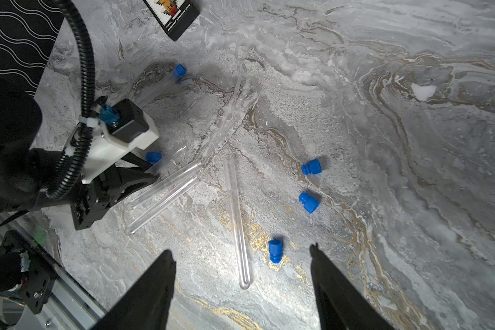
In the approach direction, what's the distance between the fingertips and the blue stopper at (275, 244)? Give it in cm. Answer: 9.5cm.
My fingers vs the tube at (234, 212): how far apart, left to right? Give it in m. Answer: Left by 0.015m.
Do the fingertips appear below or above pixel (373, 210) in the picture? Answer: Below.
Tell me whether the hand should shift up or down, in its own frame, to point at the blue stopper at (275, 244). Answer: Down.
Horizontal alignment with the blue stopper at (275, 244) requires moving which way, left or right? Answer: Right.
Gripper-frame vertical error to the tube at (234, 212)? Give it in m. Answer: Down by 0.097m.
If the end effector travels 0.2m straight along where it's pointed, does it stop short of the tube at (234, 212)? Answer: No.
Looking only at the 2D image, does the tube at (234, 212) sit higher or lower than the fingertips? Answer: Higher.
